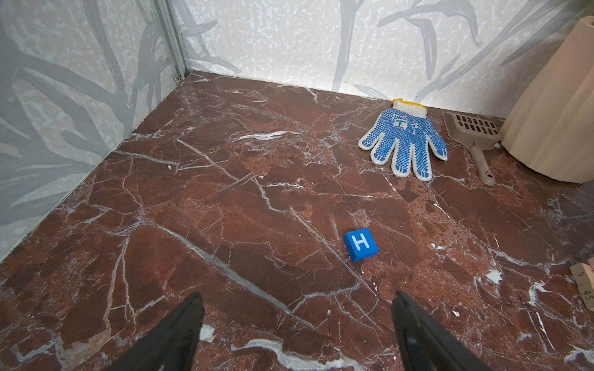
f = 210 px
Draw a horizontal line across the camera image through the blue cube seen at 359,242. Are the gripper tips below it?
yes
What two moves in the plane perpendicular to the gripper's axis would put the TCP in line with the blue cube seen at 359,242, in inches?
3.1 inches to the right / 3.2 inches down
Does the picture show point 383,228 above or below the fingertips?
above
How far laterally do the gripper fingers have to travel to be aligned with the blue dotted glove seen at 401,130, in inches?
8.3 inches to the right
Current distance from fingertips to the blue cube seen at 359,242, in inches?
6.8 inches
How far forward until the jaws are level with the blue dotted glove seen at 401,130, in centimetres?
34.4 centimetres
